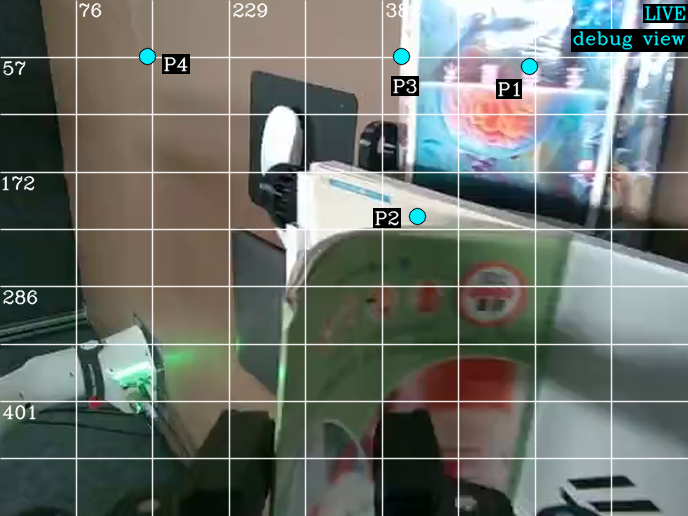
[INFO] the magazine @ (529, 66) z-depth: 334 mm
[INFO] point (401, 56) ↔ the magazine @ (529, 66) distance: 139 mm
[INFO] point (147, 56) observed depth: 931 mm
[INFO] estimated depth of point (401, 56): 446 mm
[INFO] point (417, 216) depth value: 282 mm
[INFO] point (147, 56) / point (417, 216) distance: 815 mm
